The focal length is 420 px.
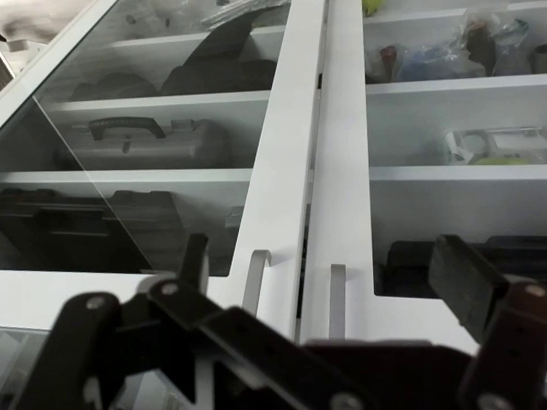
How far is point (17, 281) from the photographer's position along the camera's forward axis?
1.425ft

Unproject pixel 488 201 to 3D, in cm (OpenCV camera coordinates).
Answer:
(27.0, -0.5, 55.0)

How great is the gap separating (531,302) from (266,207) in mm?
339

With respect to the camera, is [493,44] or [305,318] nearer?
[305,318]

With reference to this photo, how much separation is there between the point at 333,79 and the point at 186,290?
58.0 centimetres

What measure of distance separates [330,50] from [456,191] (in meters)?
0.319

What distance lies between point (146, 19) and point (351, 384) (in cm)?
132.2

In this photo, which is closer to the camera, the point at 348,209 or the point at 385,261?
the point at 348,209

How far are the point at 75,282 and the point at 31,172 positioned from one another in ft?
1.149

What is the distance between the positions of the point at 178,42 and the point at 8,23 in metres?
0.910

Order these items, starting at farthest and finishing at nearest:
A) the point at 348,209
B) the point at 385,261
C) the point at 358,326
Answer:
the point at 385,261, the point at 348,209, the point at 358,326

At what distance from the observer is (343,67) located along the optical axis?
659 millimetres

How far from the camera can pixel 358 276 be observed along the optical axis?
1.298 feet

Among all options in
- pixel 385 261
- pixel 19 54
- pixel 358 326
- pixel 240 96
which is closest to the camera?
pixel 358 326

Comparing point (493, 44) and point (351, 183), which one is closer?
point (351, 183)

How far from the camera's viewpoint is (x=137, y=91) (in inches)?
33.59

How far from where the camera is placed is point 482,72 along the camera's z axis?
0.812 meters

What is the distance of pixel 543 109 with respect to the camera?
0.684 meters

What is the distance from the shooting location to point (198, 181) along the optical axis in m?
0.594

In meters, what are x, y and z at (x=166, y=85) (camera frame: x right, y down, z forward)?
(-0.224, -0.249, 0.859)

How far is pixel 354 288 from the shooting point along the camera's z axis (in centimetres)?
38.6

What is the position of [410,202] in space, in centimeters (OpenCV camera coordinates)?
(18.0, -0.3, 56.8)

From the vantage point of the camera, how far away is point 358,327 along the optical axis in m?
0.358
